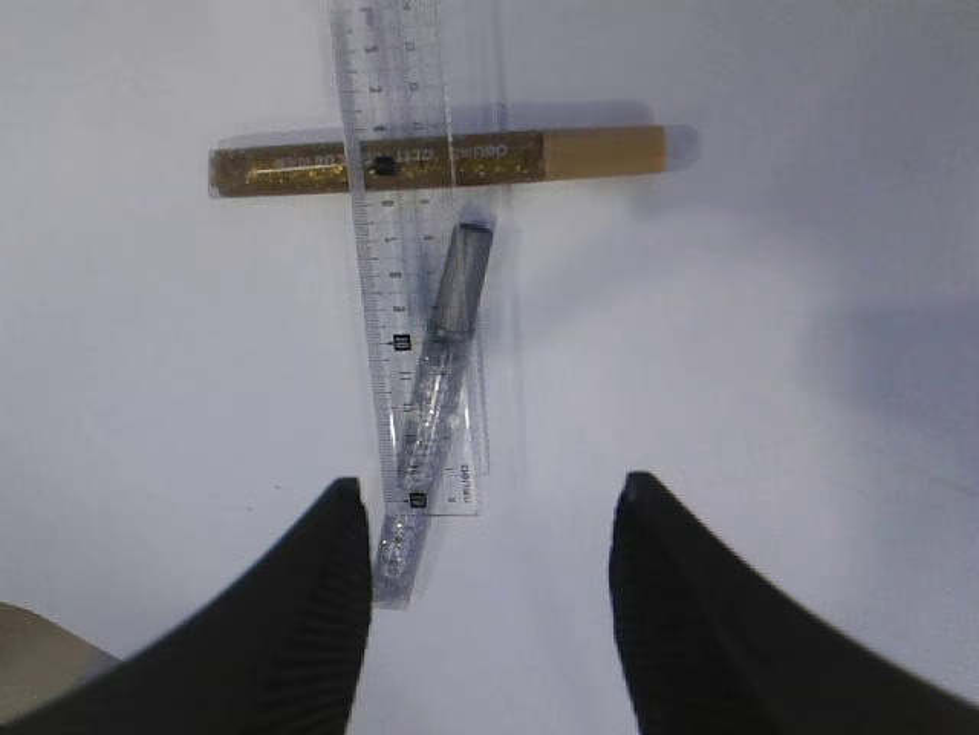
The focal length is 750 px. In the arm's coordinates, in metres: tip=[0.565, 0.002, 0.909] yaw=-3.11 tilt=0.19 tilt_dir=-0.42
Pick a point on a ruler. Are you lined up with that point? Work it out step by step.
Ruler: at (386, 39)
Spot straight below the gripper: (543, 301)
Gap right in the picture ~ -0.043 m
Gap up in the picture ~ 0.072 m
Picture right, in the arm's axes = (cos(yaw), sin(yaw)) = (cos(-3.11), sin(-3.11)) = (-1.000, -0.032)
Picture up, in the arm's axes = (-sin(yaw), cos(yaw)) = (0.032, -1.000)
Move = gap right * picture right + gap up * picture up = -0.043 * (-1.000, -0.032) + 0.072 * (0.032, -1.000) = (0.045, -0.071) m
New position = tip + move = (0.565, 0.002) + (0.045, -0.071) = (0.610, -0.069) m
Distance to move = sqrt(0.045**2 + (-0.071)**2) = 0.084 m
Lined up (within 0.02 m)? 0.084 >= 0.02, so no
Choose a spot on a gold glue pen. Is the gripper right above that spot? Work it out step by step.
Gold glue pen: at (525, 156)
Spot straight below the gripper: (543, 301)
Gap right in the picture ~ -0.006 m
Gap up in the picture ~ 0.043 m
Picture right, in the arm's axes = (cos(yaw), sin(yaw)) = (cos(-3.11), sin(-3.11)) = (-1.000, -0.032)
Picture up, in the arm's axes = (-sin(yaw), cos(yaw)) = (0.032, -1.000)
Move = gap right * picture right + gap up * picture up = -0.006 * (-1.000, -0.032) + 0.043 * (0.032, -1.000) = (0.007, -0.043) m
New position = tip + move = (0.565, 0.002) + (0.007, -0.043) = (0.572, -0.041) m
Distance to move = sqrt(0.007**2 + (-0.043)**2) = 0.044 m
Lined up (within 0.02 m)? 0.044 >= 0.02, so no
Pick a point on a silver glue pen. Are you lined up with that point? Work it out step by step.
Silver glue pen: at (450, 333)
Spot straight below the gripper: (543, 301)
Gap right in the picture ~ -0.026 m
Gap up in the picture ~ -0.007 m
Picture right, in the arm's axes = (cos(yaw), sin(yaw)) = (cos(-3.11), sin(-3.11)) = (-1.000, -0.032)
Picture up, in the arm's axes = (-sin(yaw), cos(yaw)) = (0.032, -1.000)
Move = gap right * picture right + gap up * picture up = -0.026 * (-1.000, -0.032) + (-0.007) * (0.032, -1.000) = (0.026, 0.008) m
New position = tip + move = (0.565, 0.002) + (0.026, 0.008) = (0.591, 0.010) m
Distance to move = sqrt(0.026**2 + 0.008**2) = 0.027 m
Lined up (within 0.02 m)? 0.027 >= 0.02, so no
